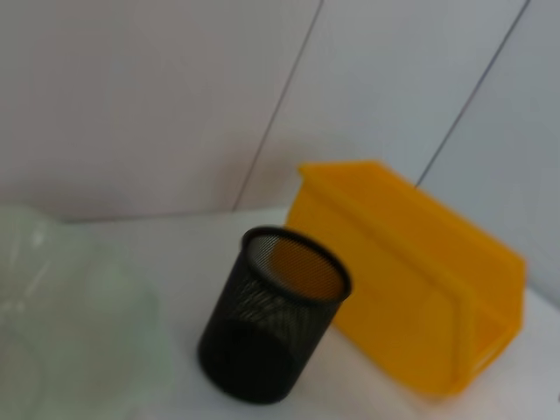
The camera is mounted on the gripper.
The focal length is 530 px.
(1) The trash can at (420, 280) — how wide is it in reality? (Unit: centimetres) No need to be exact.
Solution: approximately 26 centimetres
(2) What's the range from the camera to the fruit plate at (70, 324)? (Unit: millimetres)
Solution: approximately 390 millimetres
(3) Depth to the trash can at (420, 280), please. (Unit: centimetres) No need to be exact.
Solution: approximately 47 centimetres
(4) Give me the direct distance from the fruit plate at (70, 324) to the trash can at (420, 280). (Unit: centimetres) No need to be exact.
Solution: approximately 29 centimetres
